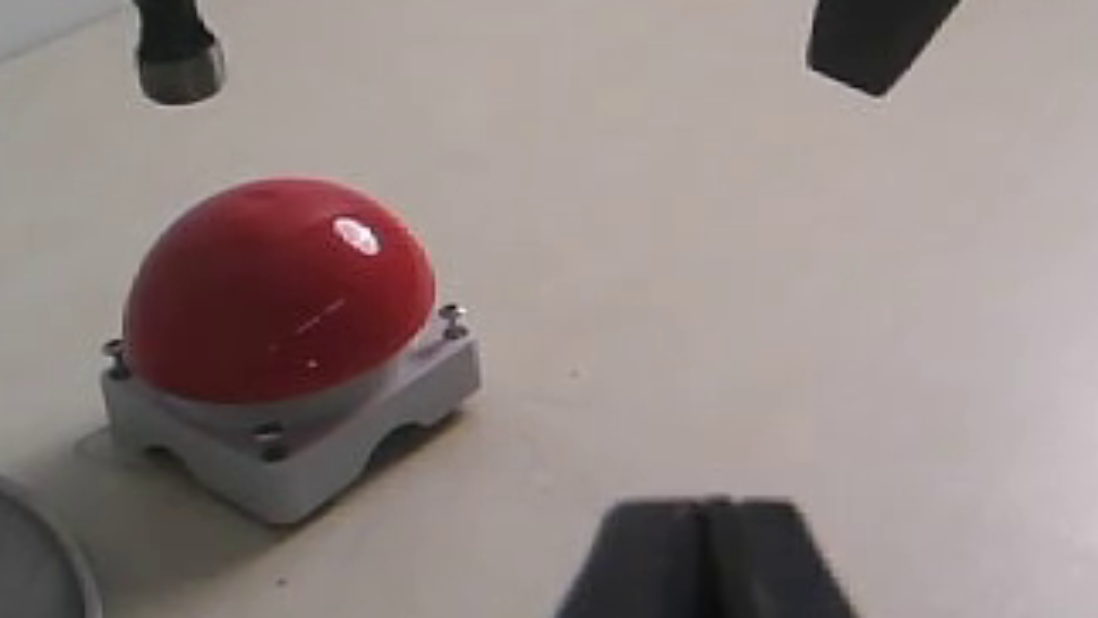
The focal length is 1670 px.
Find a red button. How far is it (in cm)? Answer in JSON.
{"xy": [283, 286], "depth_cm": 48.1}
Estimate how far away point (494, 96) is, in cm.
72.8
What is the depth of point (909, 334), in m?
0.566
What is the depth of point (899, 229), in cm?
63.0
